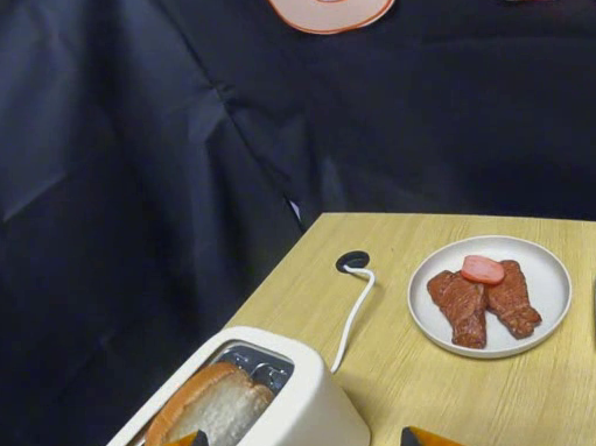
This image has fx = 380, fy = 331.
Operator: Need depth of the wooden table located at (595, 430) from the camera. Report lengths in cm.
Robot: ~22.4 centimeters
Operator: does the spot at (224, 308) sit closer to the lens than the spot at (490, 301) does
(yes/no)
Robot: No
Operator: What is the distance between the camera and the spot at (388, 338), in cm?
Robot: ~44.9 centimeters
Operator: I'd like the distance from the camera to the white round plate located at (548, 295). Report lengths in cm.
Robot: ~39.1 centimeters
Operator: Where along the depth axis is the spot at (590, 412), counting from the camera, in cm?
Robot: ~24.4 centimeters
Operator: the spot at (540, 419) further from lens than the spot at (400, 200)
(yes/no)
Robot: No
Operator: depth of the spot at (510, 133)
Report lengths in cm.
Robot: ~58.6 centimeters
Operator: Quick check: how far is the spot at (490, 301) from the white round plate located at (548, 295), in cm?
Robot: ~7.9 centimeters
